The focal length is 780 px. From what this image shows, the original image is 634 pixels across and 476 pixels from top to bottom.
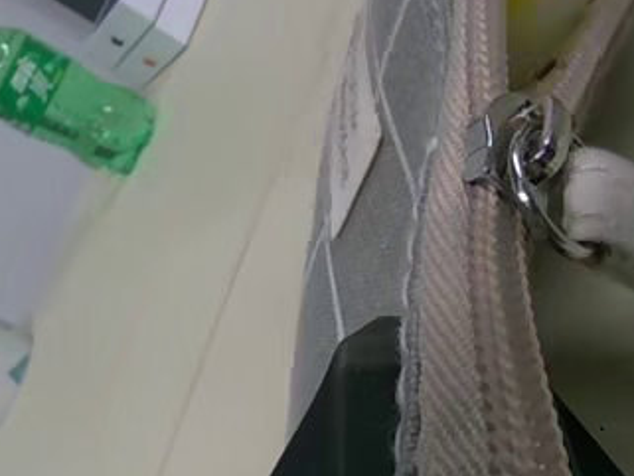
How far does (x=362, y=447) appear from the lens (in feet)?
0.216

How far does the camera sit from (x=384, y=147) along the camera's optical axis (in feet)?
0.385

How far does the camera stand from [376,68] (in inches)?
5.05

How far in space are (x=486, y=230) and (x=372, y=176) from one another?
0.053 meters

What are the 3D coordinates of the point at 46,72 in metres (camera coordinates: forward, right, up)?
(0.505, -0.170, 0.105)

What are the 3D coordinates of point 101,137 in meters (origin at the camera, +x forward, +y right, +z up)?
(0.524, -0.141, 0.066)

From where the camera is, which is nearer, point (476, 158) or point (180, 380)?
point (476, 158)

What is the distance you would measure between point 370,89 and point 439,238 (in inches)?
2.51

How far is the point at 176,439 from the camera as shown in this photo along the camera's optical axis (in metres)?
0.285

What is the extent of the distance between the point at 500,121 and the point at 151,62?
0.550m

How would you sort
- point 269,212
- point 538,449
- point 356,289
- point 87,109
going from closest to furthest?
point 538,449
point 356,289
point 269,212
point 87,109

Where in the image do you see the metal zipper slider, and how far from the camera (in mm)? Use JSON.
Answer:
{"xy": [516, 162], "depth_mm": 68}

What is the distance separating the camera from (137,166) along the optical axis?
21.11 inches

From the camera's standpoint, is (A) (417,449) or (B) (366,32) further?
(B) (366,32)

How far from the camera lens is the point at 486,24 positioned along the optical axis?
8.5cm

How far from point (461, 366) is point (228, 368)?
221 millimetres

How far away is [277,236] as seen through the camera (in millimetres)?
292

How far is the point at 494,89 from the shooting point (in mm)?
79
